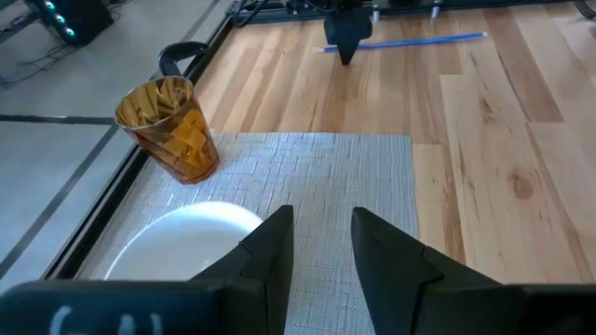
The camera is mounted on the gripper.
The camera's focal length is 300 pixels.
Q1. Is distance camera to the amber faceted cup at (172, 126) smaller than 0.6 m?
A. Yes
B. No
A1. A

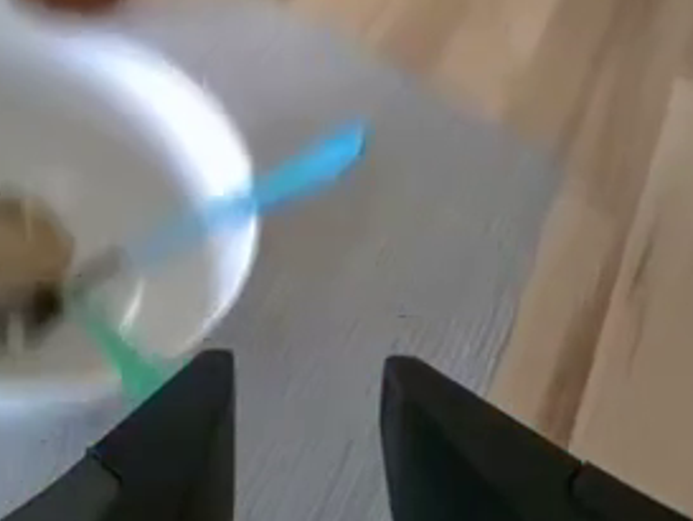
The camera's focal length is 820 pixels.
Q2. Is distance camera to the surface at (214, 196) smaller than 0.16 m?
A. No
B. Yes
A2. A

